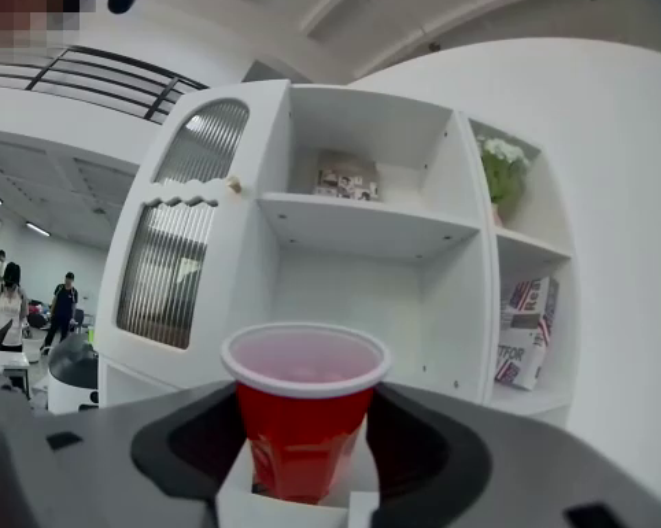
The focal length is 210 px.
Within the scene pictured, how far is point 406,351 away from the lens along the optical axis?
1.648ft

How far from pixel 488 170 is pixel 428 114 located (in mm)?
198

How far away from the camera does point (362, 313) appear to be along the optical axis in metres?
0.521

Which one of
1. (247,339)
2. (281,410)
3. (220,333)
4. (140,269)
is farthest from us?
(140,269)

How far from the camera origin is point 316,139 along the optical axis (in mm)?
556

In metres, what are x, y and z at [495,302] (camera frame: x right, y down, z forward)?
(0.275, 0.059, 0.296)

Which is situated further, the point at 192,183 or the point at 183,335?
the point at 192,183

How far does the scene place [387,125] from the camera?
1.604 ft

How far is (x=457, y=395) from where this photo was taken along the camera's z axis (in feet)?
0.995

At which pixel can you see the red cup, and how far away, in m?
(305, 408), 0.059 m

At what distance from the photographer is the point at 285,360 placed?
0.319 feet

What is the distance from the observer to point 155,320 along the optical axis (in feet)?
0.867

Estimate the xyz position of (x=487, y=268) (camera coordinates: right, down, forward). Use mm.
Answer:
(266, 4, 311)

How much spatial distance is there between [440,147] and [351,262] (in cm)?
39.2

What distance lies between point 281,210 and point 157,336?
0.303 meters

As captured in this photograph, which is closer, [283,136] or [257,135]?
[257,135]

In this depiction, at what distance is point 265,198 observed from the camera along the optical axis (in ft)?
1.053

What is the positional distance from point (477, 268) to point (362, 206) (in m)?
0.227

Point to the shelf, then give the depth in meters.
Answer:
(370, 228), 0.390 meters
